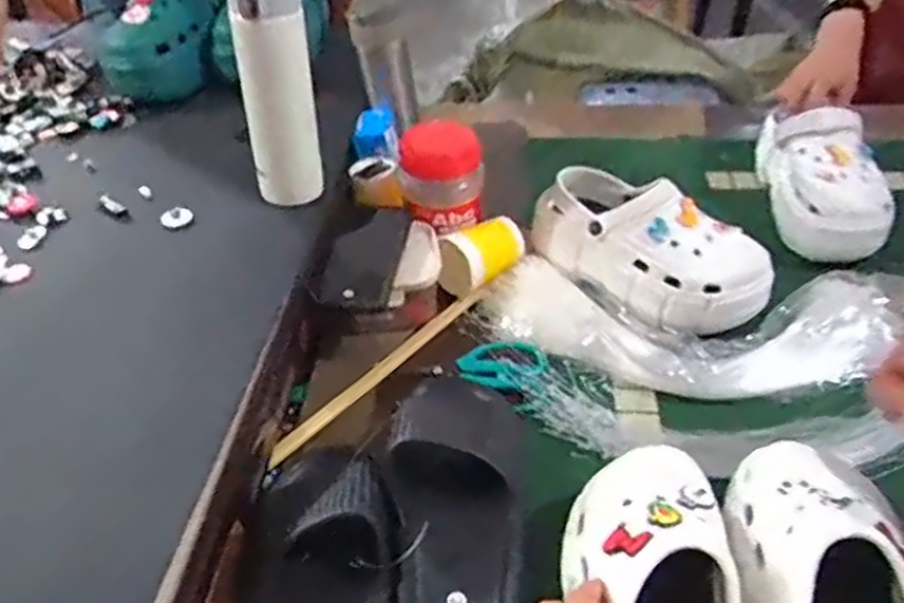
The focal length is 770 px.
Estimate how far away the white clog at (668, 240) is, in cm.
79.4
